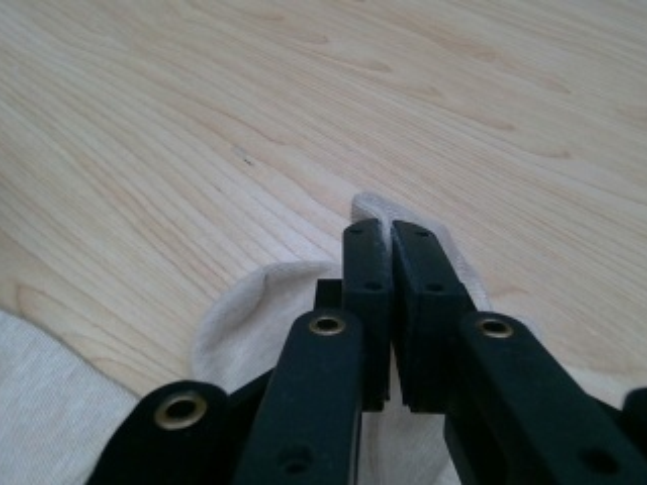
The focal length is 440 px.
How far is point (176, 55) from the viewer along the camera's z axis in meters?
0.273

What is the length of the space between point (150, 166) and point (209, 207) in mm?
41

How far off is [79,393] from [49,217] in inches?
3.44

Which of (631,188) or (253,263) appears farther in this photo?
(631,188)

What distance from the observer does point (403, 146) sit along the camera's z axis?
0.227 metres

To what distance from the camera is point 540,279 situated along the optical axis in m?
0.178

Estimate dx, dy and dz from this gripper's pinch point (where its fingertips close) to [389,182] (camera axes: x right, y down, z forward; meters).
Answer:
(0.016, -0.035, 0.099)

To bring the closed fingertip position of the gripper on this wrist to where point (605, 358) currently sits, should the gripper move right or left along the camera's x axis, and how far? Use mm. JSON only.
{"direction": "right", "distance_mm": 90}

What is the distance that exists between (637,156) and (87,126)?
29.0 centimetres

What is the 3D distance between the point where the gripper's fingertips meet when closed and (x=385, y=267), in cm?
2.8

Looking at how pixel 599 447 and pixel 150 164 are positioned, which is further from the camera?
pixel 150 164

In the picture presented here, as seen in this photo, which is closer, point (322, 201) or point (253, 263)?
point (253, 263)

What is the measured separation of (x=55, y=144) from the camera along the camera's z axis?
22.3cm

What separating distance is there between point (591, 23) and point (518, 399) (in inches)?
14.36

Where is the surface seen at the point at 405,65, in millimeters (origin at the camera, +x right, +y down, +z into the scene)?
(52, -111, 272)

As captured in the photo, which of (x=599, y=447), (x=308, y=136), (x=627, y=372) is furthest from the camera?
(x=308, y=136)

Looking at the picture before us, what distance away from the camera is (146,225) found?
194mm

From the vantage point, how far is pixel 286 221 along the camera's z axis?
7.71 inches

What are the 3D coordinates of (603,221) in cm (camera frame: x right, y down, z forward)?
(13.1, -1.0, 19.8)

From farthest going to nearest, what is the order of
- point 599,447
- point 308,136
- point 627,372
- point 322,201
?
point 308,136, point 322,201, point 627,372, point 599,447

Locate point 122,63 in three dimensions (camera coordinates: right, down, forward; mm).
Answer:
(-119, -106, 266)

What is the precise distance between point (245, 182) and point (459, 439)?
0.162 metres

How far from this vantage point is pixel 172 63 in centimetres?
26.8

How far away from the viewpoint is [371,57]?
0.277 metres

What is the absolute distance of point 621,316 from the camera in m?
0.168

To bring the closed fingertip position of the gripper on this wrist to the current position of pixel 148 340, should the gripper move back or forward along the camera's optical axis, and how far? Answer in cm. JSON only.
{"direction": "forward", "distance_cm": 5.0}

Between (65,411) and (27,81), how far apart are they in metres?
0.200
